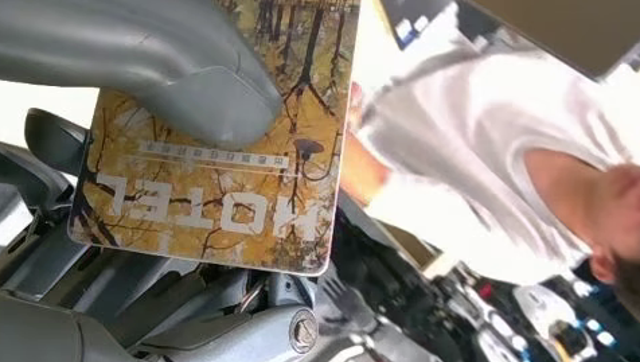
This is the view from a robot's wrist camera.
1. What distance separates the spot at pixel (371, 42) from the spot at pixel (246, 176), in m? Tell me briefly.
About 0.553 metres.
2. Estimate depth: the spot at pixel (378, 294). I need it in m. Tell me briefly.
Approximately 2.023 metres.
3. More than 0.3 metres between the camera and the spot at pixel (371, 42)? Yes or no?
yes
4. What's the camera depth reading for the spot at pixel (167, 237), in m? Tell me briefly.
About 0.118 metres from the camera.
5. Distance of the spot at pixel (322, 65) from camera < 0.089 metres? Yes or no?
no
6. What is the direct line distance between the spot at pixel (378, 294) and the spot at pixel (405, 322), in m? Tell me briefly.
It's about 0.134 metres.
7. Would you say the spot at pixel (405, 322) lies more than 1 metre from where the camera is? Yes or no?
yes
